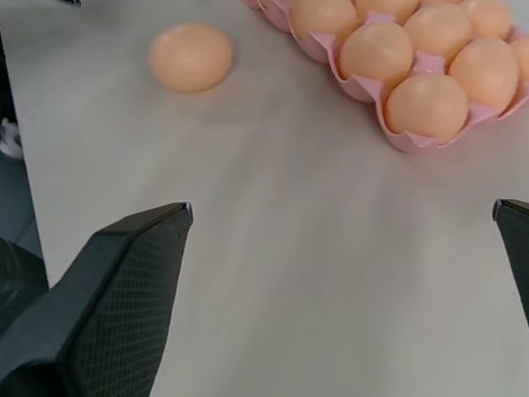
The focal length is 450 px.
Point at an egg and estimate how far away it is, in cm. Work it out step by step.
Location: (190, 56)
Edges: (149, 57), (232, 57)
Size in the image = 232 - 149 = 83 px
Actual size: about 4.8 cm
Distance from the camera = focal length * actual size / size in the image = 450 * 4.8 / 83 = 26.0 cm
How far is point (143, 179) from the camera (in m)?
0.229
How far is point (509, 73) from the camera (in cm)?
24.0
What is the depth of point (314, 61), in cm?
30.9
